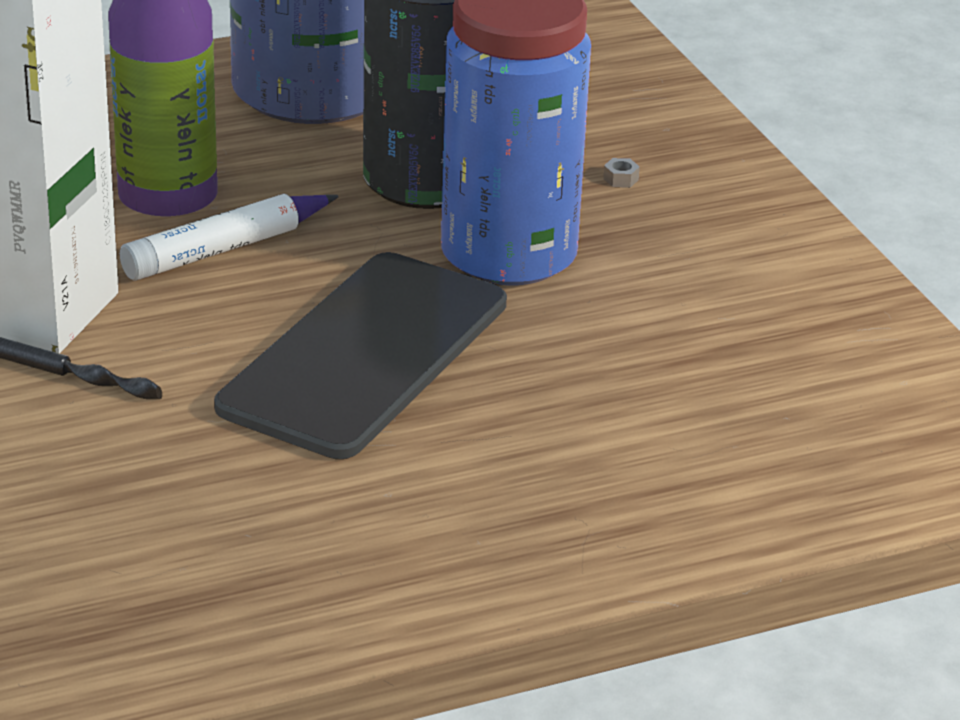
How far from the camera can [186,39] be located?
1.201 m

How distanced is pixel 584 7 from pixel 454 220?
0.403 feet

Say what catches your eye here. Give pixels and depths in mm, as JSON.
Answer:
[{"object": "phone", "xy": [361, 355], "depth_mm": 1139}, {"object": "jar", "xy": [514, 137], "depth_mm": 1155}]

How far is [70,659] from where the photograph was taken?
0.971 meters

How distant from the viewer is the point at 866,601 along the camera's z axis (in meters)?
1.056

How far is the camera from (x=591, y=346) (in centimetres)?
116.6

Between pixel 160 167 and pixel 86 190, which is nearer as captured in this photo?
pixel 86 190

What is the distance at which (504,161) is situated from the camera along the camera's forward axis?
116.3cm

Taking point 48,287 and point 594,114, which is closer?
point 48,287

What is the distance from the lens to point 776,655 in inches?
91.64

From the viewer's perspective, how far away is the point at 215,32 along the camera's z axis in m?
3.352

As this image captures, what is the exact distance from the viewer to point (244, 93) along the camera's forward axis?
1339 millimetres

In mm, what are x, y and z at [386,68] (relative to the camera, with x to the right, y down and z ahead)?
(-46, -144, 1224)

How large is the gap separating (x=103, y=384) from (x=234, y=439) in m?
0.073

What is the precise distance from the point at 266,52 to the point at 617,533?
0.393 meters

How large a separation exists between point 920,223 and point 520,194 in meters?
1.895

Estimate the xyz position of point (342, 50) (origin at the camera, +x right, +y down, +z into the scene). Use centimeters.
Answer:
(-7.3, -16.4, 130.9)

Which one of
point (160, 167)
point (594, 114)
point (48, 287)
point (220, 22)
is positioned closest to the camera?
point (48, 287)
